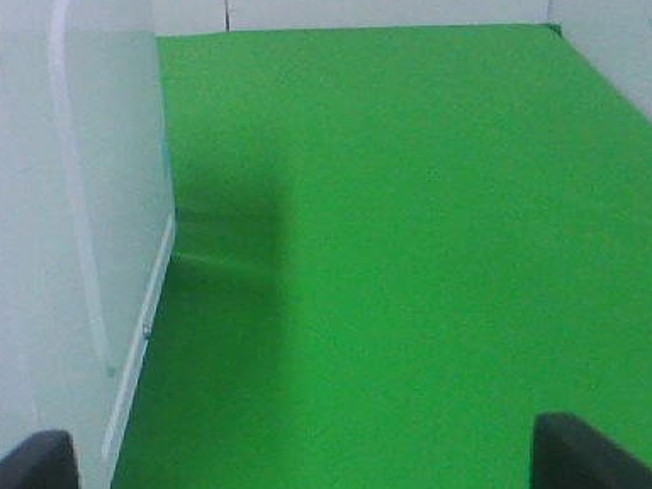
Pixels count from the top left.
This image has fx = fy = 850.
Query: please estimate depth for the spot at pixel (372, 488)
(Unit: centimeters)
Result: 36.2 centimeters from the camera.
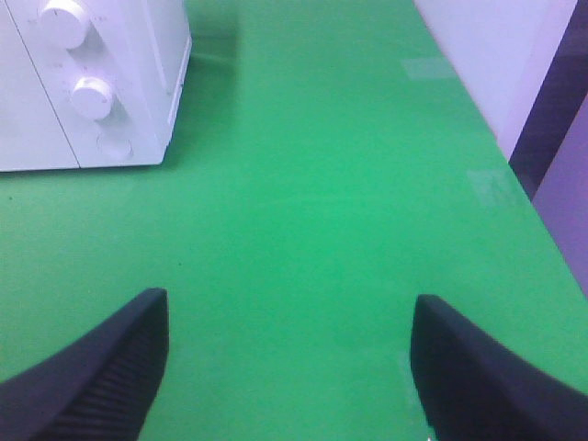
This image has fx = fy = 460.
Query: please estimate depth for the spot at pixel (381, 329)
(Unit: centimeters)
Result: 39.0 centimeters from the camera.
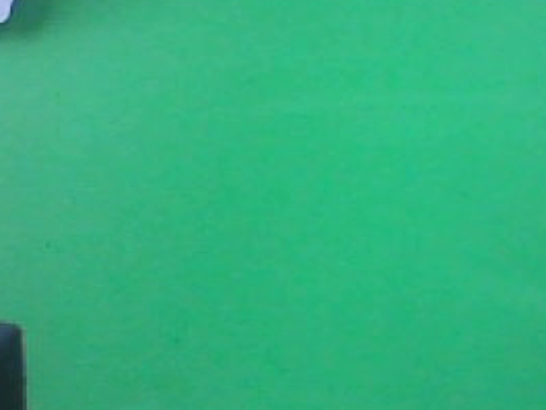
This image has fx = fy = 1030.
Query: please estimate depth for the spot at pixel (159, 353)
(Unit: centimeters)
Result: 40.7 centimeters from the camera.
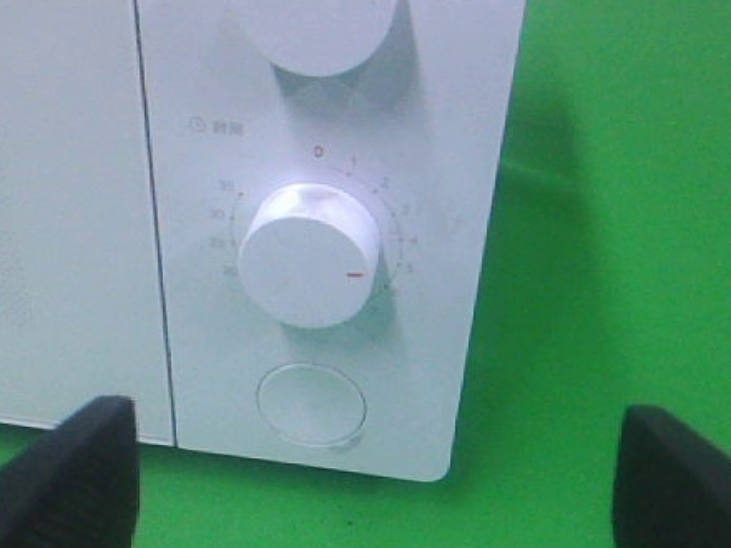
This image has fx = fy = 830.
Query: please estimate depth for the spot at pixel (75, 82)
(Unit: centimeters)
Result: 21.2 centimeters from the camera.
